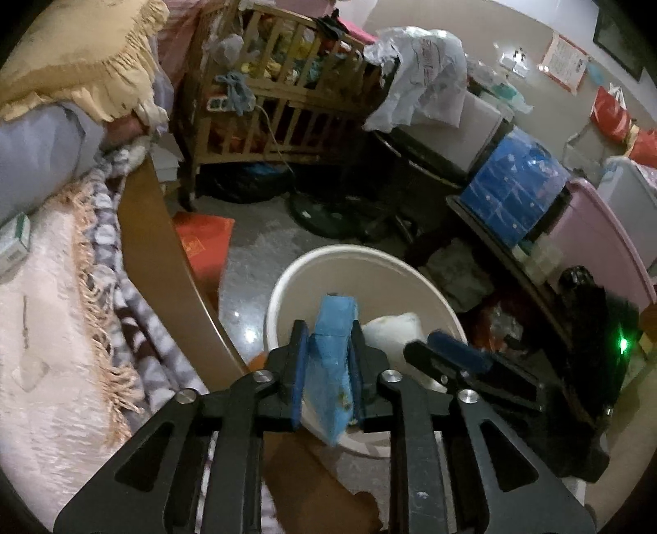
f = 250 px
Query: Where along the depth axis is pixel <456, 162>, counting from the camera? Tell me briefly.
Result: Measured from the camera, pixel <456, 162> is 902mm away.
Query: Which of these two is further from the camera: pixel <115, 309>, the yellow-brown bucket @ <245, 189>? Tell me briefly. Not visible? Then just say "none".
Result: none
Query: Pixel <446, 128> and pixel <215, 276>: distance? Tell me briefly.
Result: A string stretched from pixel <446, 128> to pixel <215, 276> would measure 1032mm.
